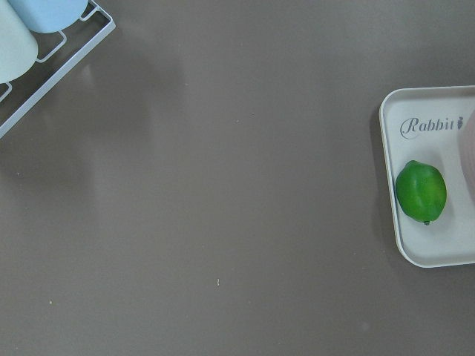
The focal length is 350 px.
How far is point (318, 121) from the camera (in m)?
0.433
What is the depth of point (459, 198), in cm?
43.0
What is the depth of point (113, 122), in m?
0.414
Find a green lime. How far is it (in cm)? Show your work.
Pixel: (421, 190)
Opposite edges: (408, 216), (433, 167)
Apparent span = √((433 - 408)² + (216 - 167)²) = 55 px
Actual span ≈ 6.1 cm
Distance = focal length · actual span / apparent span = 350 · 6.1 / 55 = 38.8 cm
